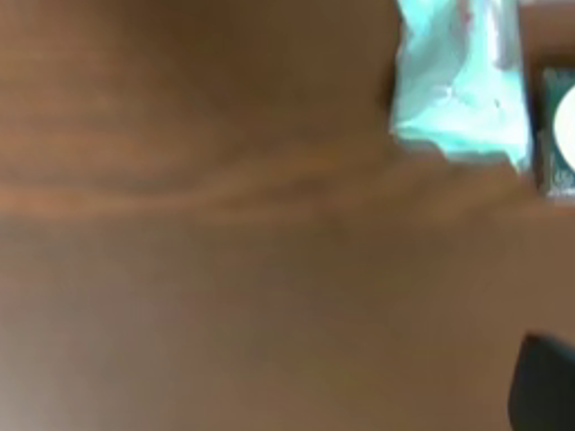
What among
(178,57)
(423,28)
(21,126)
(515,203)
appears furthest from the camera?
(515,203)

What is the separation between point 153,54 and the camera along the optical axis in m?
0.35

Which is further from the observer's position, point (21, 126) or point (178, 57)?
point (178, 57)

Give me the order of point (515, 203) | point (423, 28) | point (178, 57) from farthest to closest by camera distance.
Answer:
1. point (515, 203)
2. point (423, 28)
3. point (178, 57)

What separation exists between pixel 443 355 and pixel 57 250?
0.653ft

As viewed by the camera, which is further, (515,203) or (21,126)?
(515,203)

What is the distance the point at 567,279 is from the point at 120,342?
0.24m

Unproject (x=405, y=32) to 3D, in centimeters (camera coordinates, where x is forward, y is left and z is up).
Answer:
(40.1, -6.0, 9.7)

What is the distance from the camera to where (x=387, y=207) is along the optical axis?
392 mm

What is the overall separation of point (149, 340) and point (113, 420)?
0.04m

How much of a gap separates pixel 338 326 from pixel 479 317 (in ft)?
0.25

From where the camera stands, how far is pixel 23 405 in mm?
322

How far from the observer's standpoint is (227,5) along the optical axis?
14.58 inches

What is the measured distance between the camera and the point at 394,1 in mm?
403

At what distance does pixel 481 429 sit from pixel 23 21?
30.3 centimetres

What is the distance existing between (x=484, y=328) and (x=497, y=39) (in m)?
0.14

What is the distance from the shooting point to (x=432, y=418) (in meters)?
0.39

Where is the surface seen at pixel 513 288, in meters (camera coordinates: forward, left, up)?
(0.412, -0.111, -0.036)

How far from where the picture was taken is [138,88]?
1.151ft

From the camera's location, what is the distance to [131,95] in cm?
34.9

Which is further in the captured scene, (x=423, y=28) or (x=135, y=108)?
(x=423, y=28)

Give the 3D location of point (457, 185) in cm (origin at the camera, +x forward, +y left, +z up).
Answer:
(40.7, -8.5, 1.7)

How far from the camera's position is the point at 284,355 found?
36.7 cm
